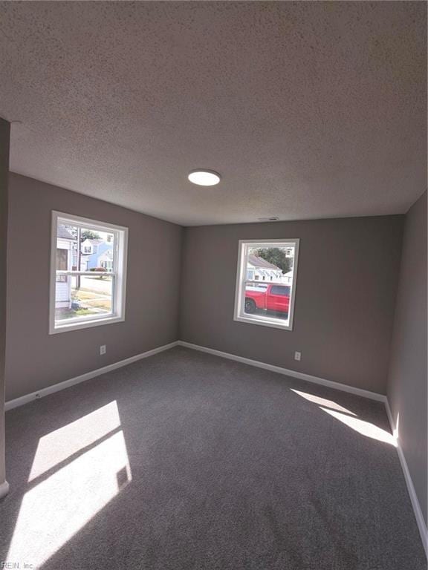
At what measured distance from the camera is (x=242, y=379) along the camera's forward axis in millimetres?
3666

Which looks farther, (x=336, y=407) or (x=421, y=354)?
(x=336, y=407)

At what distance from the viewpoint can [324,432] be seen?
2.54 metres

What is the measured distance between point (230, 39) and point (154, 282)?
147 inches

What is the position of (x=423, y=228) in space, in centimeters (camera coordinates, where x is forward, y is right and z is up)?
(226, 188, 51)

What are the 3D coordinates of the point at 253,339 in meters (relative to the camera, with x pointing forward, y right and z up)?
(4.25, 0.66, -0.92)

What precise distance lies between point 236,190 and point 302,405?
2.60 m

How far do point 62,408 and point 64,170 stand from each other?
2.41 metres

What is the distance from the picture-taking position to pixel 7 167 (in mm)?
1600

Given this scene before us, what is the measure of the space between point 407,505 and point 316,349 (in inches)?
80.8

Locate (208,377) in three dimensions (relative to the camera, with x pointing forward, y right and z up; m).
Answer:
(3.69, -0.08, -1.35)

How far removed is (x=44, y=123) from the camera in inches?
61.6

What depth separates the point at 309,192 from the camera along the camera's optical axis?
2553 mm

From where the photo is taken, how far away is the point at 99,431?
2350 millimetres

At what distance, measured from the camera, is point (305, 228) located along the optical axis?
3.77 metres

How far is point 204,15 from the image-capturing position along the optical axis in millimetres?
848

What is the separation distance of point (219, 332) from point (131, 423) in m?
2.34

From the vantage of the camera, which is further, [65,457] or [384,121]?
[65,457]

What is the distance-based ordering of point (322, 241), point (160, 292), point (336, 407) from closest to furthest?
point (336, 407) → point (322, 241) → point (160, 292)

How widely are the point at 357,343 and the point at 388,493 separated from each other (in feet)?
6.14

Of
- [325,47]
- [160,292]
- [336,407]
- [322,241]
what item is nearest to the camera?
[325,47]

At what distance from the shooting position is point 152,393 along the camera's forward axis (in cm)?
312

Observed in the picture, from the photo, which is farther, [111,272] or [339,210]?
[111,272]
